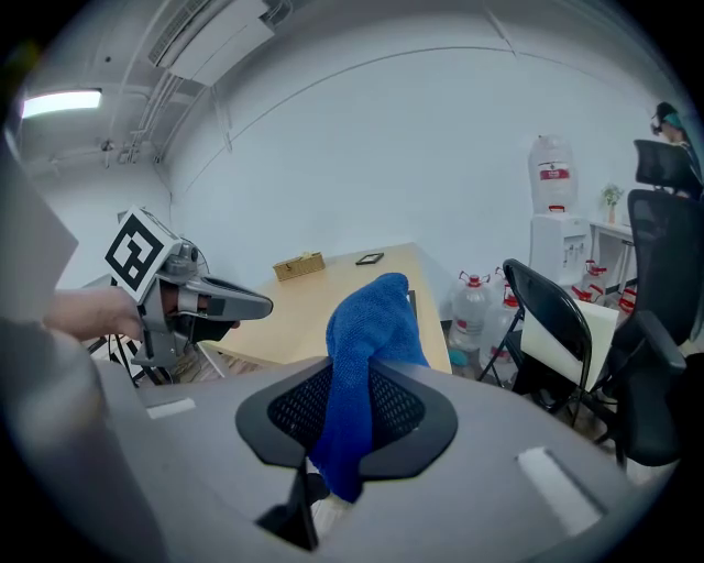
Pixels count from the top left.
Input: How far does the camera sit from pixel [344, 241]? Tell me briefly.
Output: From the viewpoint of this photo, pixel [344, 241] is 122.4 centimetres away.
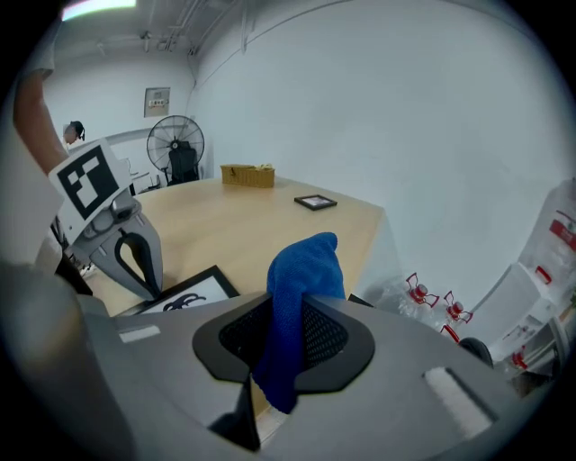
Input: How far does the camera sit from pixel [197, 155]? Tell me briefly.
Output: From the viewpoint of this photo, pixel [197, 155] is 180.4 centimetres away.
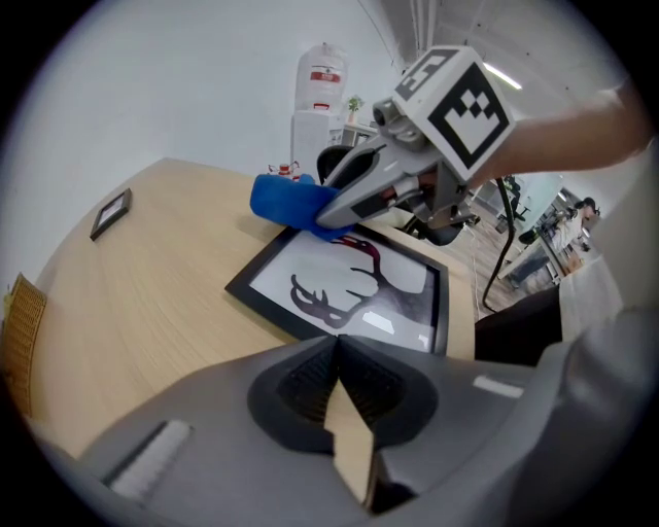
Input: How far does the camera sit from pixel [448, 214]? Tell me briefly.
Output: From the viewpoint of this photo, pixel [448, 214] is 14.6 centimetres away.
